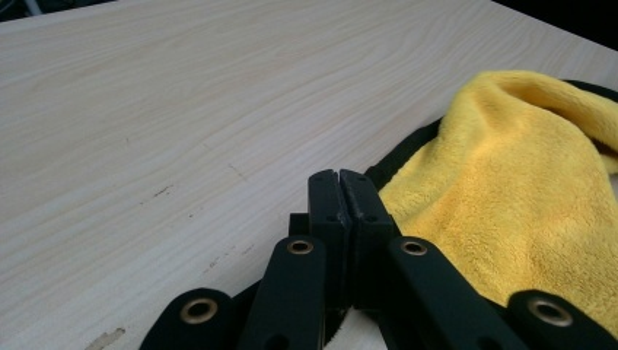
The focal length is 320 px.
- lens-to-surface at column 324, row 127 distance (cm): 25.1
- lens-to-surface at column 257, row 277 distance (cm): 16.7
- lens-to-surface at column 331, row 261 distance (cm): 8.1
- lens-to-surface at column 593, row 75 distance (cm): 37.9
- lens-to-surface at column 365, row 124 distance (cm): 26.1
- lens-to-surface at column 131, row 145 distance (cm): 21.4
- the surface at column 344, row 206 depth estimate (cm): 9.1
